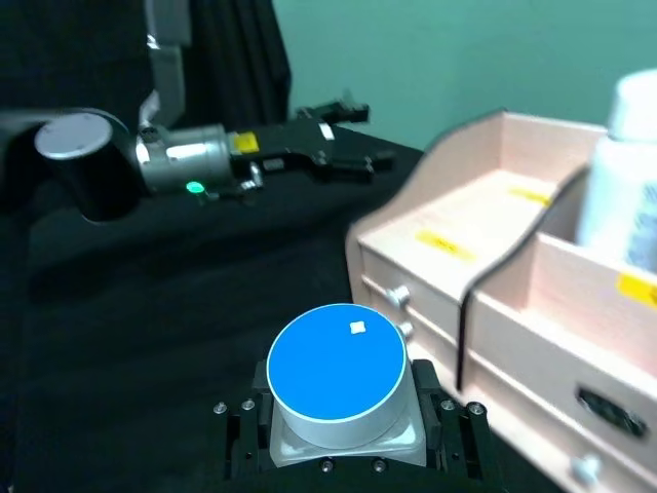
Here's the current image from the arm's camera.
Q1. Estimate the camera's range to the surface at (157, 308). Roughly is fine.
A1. I'd estimate 0.42 m.

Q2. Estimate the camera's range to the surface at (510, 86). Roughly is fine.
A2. I'd estimate 0.51 m.

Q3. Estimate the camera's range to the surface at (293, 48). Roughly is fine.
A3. I'd estimate 0.91 m.

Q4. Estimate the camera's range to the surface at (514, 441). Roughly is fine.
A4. I'd estimate 0.24 m.

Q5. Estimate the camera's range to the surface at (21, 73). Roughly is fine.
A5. I'd estimate 0.72 m.

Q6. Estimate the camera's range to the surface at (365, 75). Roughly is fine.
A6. I'd estimate 0.74 m.

